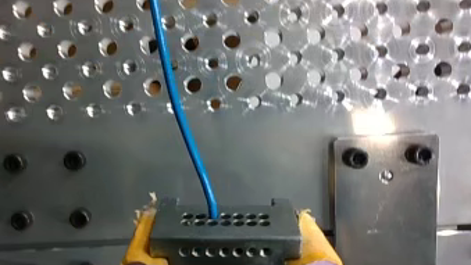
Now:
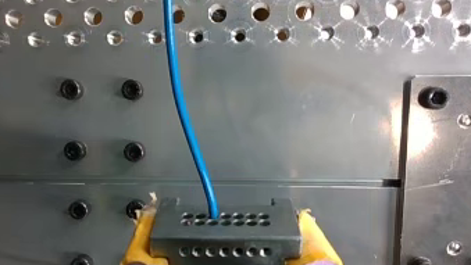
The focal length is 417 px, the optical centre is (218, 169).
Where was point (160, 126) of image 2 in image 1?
[104, 193]
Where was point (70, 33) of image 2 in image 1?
[10, 110]
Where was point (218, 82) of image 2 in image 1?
[158, 149]
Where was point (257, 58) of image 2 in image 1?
[193, 126]
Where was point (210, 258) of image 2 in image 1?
moved
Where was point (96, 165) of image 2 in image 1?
[44, 233]
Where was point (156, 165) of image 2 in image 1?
[103, 230]
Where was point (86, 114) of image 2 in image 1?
[31, 185]
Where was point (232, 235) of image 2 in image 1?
moved
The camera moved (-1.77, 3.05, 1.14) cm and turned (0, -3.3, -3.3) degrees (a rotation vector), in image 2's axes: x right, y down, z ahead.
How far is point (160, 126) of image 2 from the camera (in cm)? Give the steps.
In image 1: (104, 193)
Lens distortion: small
Corrected for the turn = (104, 193) rotated by (0, 3.3, 3.3) degrees = (128, 187)
Parallax in y = 187 - 126 = 61 px
Pixels from centre = 187 - 169 = 18 px
Depth = (focal length × move down - pixels from centre × move ahead) / parallax = (417 × 3.05 - 18 × 1.14) / 61 = (1271.85 - 20.52) / 61 = 1251.33 / 61 = 20.5 cm
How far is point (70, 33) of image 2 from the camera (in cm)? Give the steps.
In image 1: (10, 110)
Lens distortion: small
Corrected for the turn = (10, 110) rotated by (0, 3.3, 3.3) degrees = (43, 101)
Parallax in y = 101 - 33 = 68 px
Pixels from centre = 101 - 169 = -68 px
Depth = (focal length × move down - pixels from centre × move ahead) / parallax = (417 × 3.05 - (-68) × 1.14) / 68 = (1271.85 - (-77.52)) / 68 = 1349.37 / 68 = 19.8 cm
